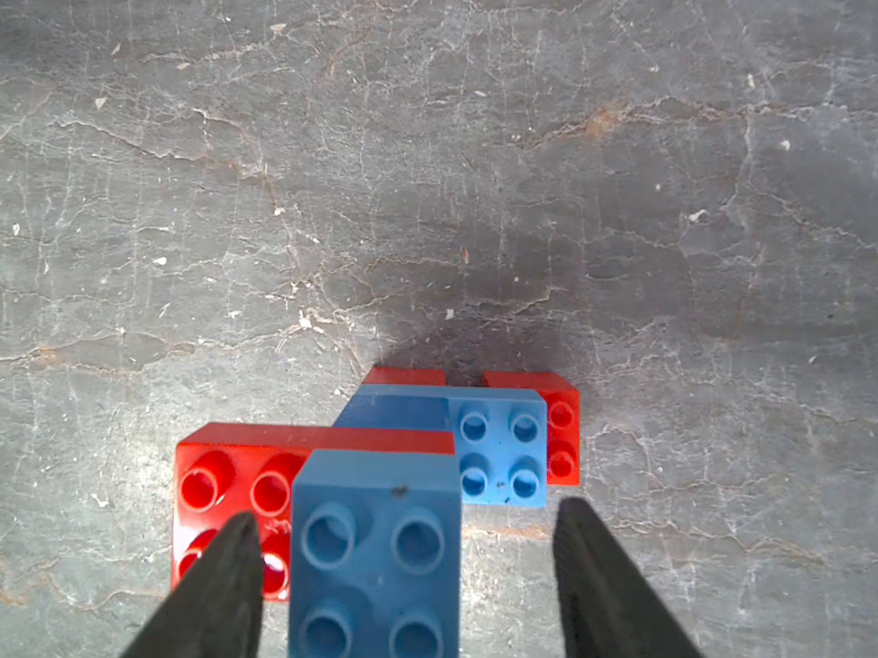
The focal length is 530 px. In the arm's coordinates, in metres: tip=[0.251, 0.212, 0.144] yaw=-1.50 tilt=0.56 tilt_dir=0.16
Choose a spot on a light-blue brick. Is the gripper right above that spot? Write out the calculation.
Light-blue brick: at (375, 588)
Where the gripper would land: (405, 557)
Error right in the picture ≈ -0.005 m
Error up in the picture ≈ -0.005 m
Picture right, in the arm's axes = (cos(yaw), sin(yaw)) = (cos(-1.50), sin(-1.50)) = (0.071, -0.997)
Picture up, in the arm's axes = (-sin(yaw), cos(yaw)) = (0.997, 0.071)
Move = error right × picture right + error up × picture up = -0.005 × (0.071, -0.997) + (-0.005) × (0.997, 0.071) = (-0.005, 0.005) m
New position = tip + move = (0.251, 0.212) + (-0.005, 0.005) = (0.246, 0.217) m
Distance to move = √((-0.005)² + 0.005²) = 0.007 m
Lined up (within 0.02 m)? 0.007 < 0.02, so yes
